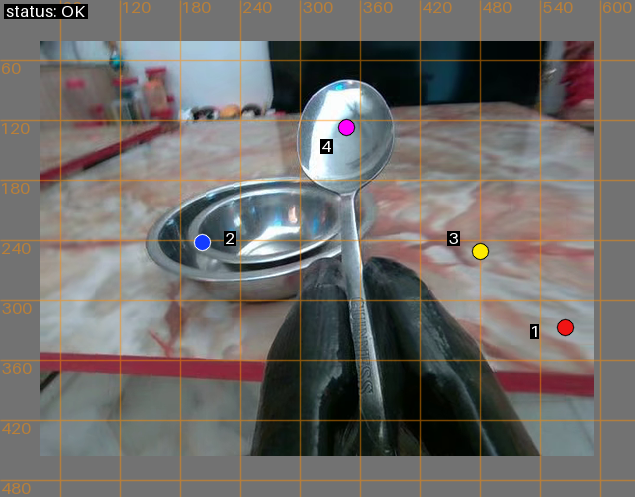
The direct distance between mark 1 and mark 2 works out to 24.9 cm.
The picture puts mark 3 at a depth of 29.4 cm.
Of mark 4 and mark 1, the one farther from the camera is mark 1.
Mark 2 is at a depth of 26.5 cm.
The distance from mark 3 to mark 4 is 20.7 cm.
